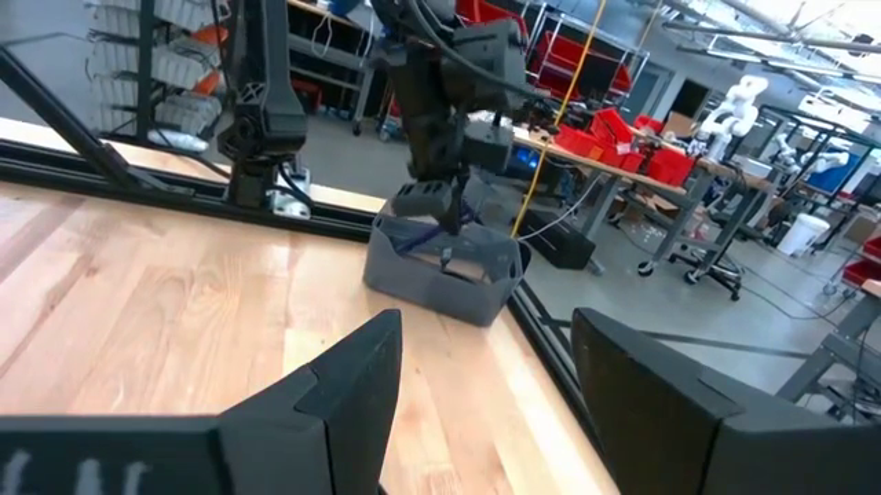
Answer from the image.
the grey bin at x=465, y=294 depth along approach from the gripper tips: 15 in
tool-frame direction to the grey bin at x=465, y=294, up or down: down
